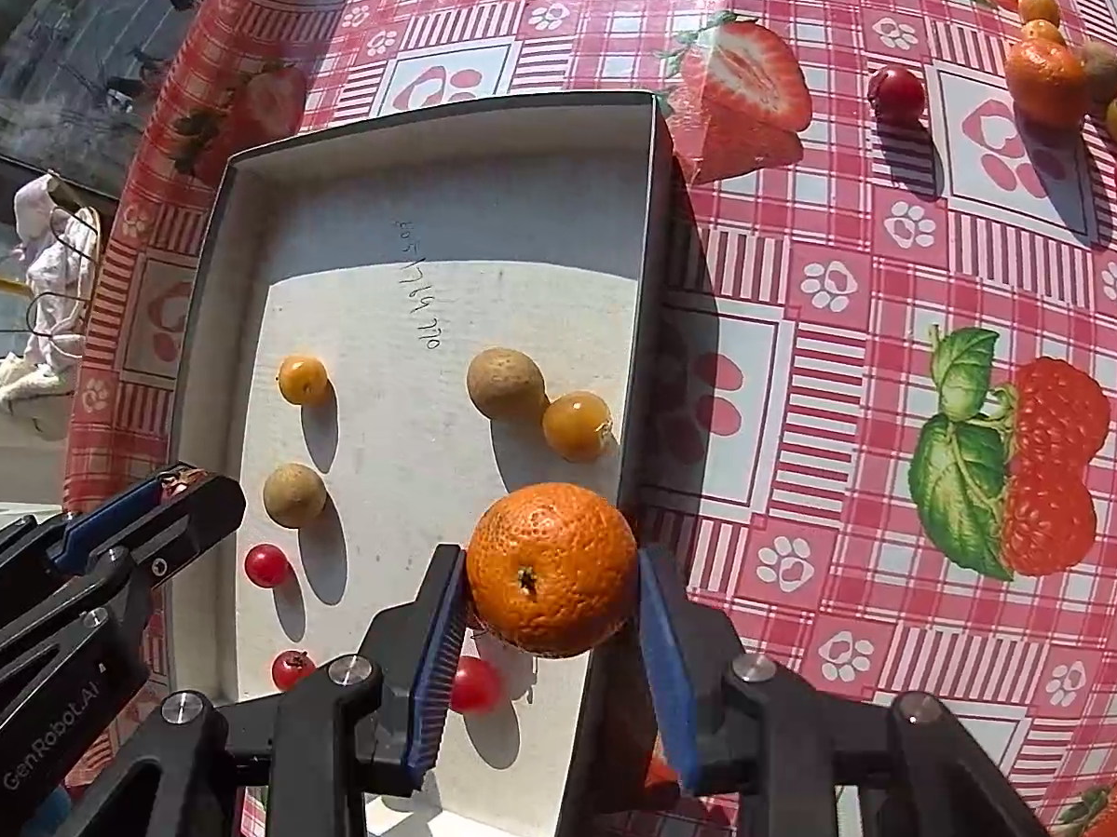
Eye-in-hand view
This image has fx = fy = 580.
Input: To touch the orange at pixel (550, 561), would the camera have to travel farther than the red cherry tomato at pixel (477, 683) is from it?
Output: no
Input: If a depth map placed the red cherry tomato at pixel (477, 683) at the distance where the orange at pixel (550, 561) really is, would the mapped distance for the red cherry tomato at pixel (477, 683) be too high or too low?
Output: too low
